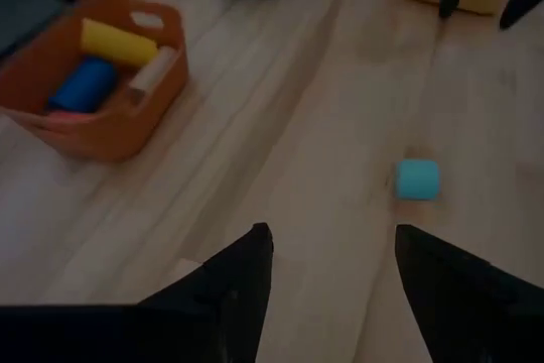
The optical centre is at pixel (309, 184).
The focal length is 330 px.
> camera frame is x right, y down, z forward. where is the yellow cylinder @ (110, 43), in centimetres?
(-18.1, -12.9, 29.5)
